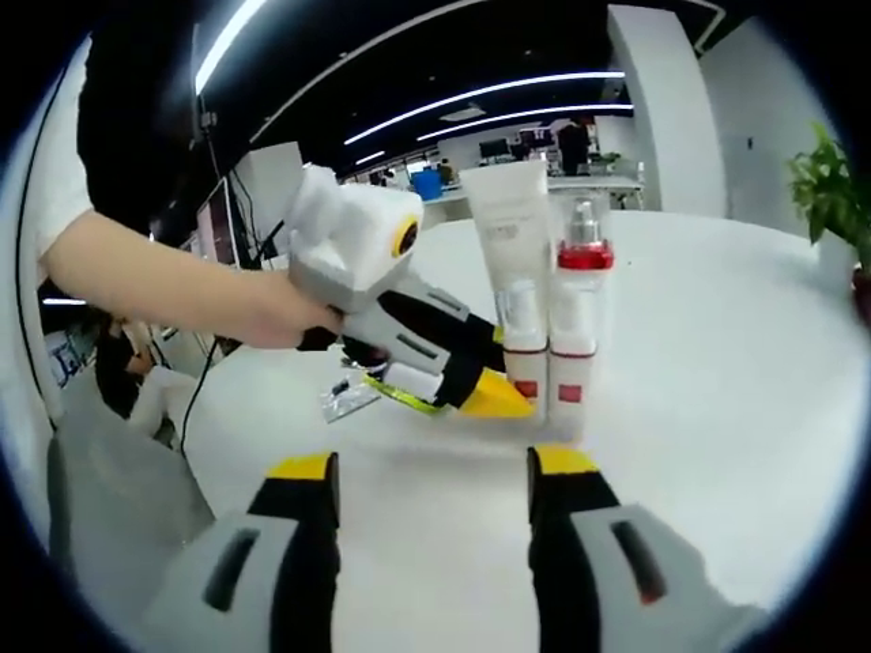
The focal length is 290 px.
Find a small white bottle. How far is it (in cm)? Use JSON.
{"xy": [521, 316], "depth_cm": 15.5}
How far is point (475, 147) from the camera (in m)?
4.815
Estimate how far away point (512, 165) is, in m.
0.159
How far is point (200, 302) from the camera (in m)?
0.144
